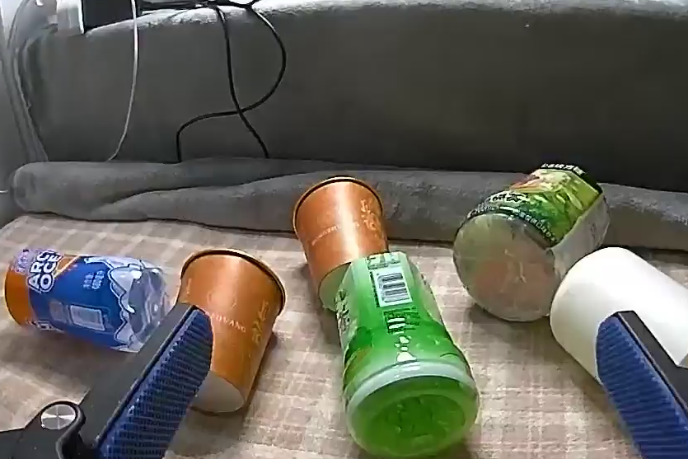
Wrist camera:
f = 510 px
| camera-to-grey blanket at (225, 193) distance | 18 inches. |
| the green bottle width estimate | 2 inches. |
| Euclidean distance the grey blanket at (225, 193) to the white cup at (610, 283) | 13 inches. |
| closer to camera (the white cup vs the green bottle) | The green bottle. |
